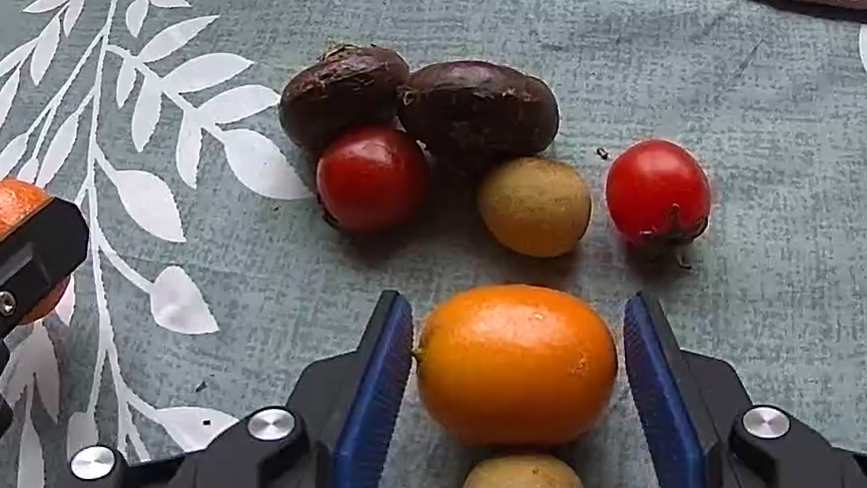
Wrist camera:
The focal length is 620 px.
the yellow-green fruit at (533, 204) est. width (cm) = 3
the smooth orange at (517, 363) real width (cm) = 4
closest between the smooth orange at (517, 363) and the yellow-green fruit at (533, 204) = smooth orange
